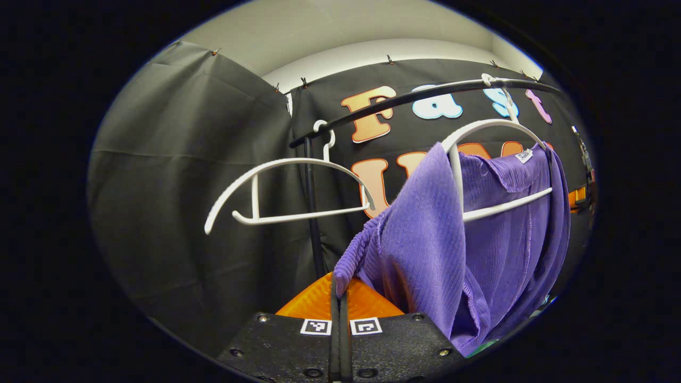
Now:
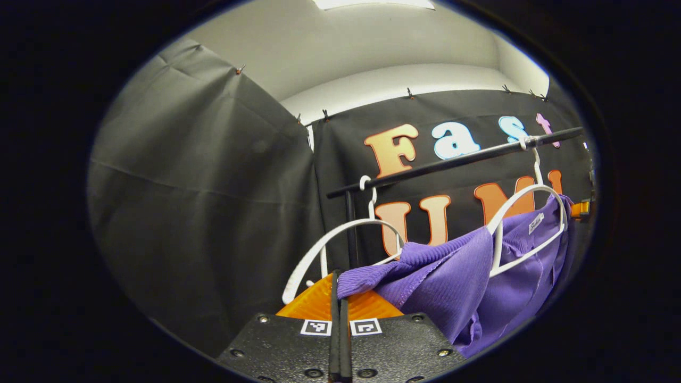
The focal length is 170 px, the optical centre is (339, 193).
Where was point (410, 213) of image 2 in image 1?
[388, 170]
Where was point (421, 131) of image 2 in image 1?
[399, 92]
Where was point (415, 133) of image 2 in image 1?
[393, 93]
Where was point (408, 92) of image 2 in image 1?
[388, 59]
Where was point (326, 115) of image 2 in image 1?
[305, 82]
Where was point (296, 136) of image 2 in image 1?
[273, 103]
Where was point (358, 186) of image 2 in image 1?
[314, 130]
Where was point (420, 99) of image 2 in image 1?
[399, 65]
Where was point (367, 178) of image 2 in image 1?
[323, 122]
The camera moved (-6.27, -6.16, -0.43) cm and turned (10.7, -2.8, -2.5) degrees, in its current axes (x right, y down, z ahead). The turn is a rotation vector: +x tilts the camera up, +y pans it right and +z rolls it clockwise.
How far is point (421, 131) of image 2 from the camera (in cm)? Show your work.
Match in image 1: (399, 92)
Lens distortion: too large to triangulate
Depth by eye ~ 69.8 cm
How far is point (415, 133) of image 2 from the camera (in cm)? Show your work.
Match in image 1: (393, 93)
Lens distortion: too large to triangulate
Depth by eye ~ 70.9 cm
